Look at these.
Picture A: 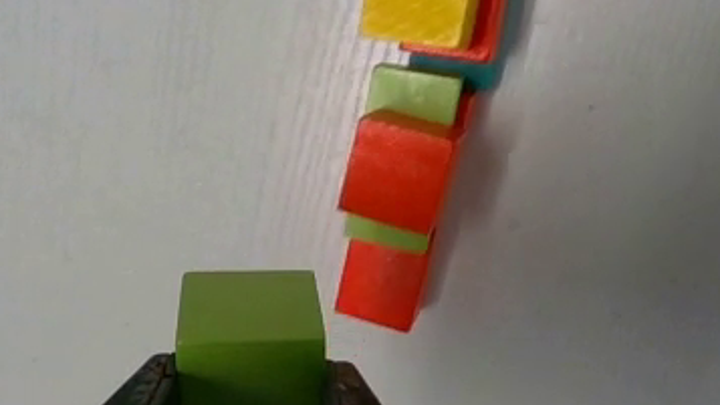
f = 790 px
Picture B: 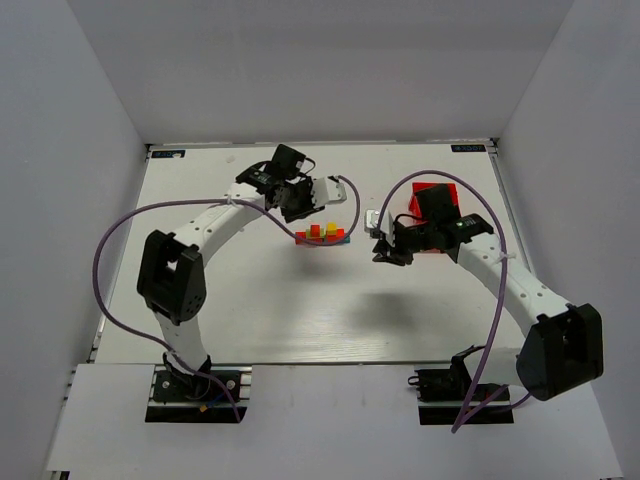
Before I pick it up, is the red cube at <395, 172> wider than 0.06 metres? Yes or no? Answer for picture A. No.
